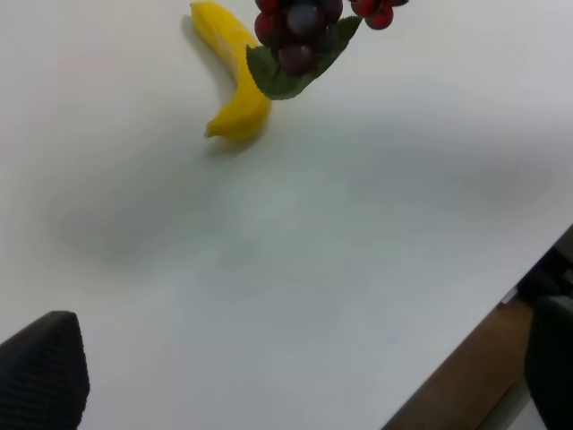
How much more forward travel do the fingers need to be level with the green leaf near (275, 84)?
The green leaf near (275, 84) is 206 millimetres ahead.
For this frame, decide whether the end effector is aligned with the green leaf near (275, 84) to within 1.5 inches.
yes
